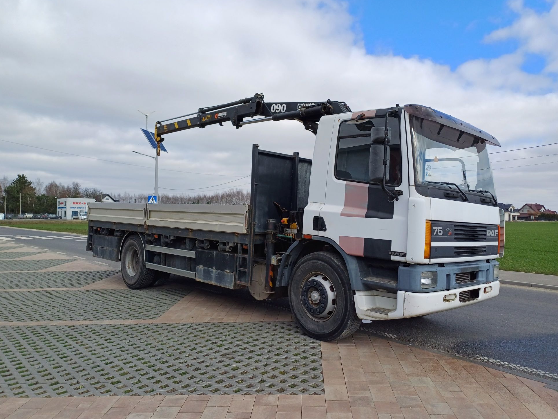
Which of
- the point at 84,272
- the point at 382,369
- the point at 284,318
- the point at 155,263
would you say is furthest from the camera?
the point at 84,272

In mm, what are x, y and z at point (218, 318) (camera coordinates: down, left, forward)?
(1623, 900, 6061)

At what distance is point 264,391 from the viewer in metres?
3.60

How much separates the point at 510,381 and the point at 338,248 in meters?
2.13

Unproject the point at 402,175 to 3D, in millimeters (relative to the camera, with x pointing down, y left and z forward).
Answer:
(-364, -1330, 4395)

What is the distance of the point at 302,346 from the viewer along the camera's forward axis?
4.78 meters

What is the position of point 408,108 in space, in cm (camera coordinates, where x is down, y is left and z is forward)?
(-112, -144, 452)

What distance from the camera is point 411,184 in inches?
170

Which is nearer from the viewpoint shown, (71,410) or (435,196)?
(71,410)

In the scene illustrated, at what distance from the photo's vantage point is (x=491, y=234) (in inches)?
200

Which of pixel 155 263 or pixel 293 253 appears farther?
pixel 155 263

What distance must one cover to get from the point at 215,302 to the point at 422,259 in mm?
4131

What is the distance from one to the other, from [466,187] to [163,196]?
1949 cm

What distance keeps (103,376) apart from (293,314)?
7.70ft

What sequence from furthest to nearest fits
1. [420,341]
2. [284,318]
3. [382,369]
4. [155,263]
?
[155,263], [284,318], [420,341], [382,369]

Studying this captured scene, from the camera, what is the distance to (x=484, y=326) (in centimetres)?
592

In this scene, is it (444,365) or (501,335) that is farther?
(501,335)

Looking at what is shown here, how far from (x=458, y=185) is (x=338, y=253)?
162cm

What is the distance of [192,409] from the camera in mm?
3250

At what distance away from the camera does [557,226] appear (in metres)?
63.4

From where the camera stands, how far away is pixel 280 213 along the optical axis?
20.2ft

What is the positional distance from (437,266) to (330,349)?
1.53m

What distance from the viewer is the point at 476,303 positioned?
4911mm
